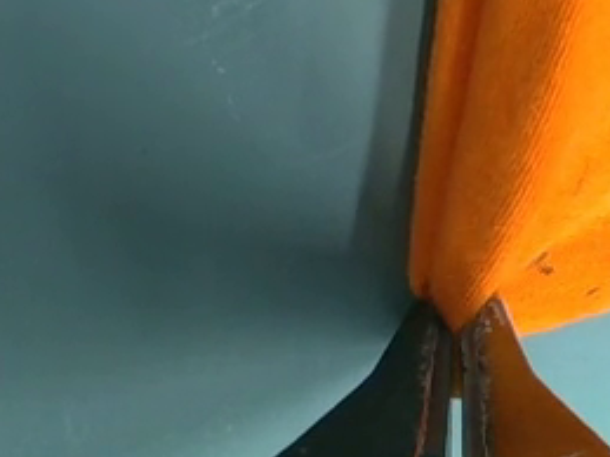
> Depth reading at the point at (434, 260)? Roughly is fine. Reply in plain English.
The camera sees the point at (434, 260) at a depth of 13 cm.
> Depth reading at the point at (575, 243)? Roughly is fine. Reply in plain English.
The camera sees the point at (575, 243) at a depth of 15 cm.
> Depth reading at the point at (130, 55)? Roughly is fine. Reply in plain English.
The camera sees the point at (130, 55) at a depth of 10 cm.
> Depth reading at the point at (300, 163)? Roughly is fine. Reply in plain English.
The camera sees the point at (300, 163) at a depth of 12 cm.
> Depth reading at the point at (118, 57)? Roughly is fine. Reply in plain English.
The camera sees the point at (118, 57) at a depth of 10 cm.
